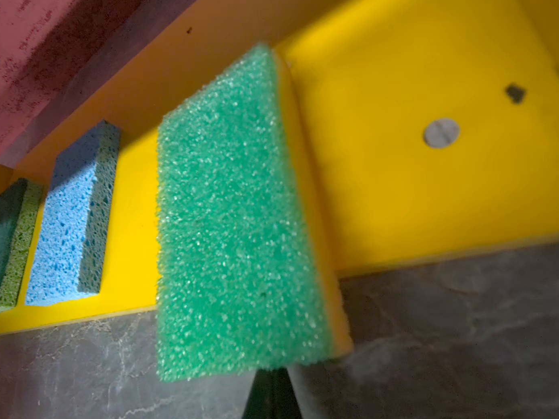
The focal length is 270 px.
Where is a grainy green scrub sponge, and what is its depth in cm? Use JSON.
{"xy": [249, 307], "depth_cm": 8.6}
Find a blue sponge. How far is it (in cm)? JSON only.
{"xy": [66, 271], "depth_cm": 17.2}
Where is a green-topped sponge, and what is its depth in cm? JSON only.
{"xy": [2, 256], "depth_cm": 23.6}
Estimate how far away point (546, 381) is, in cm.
7.1
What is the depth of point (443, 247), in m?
0.08
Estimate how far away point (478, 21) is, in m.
0.09
